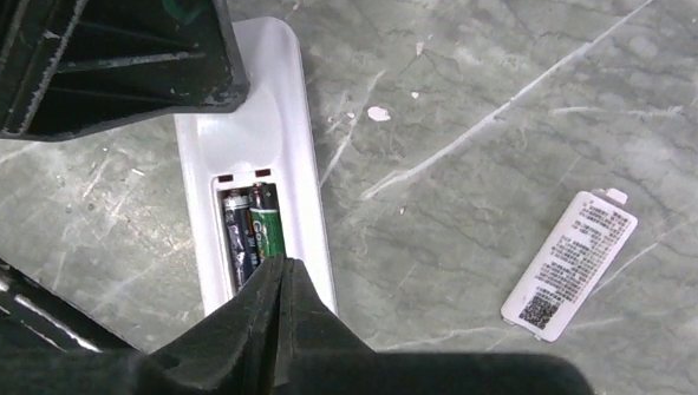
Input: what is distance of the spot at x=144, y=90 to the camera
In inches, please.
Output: Approximately 5.5 in.
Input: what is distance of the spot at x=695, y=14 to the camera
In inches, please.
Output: Approximately 7.7 in.
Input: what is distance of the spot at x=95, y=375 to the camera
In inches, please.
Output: Approximately 1.2 in.
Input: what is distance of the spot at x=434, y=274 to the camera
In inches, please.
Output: Approximately 7.9 in.
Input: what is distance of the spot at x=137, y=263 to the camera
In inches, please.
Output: Approximately 7.9 in.
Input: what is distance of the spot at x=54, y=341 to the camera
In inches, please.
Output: Approximately 8.0 in.
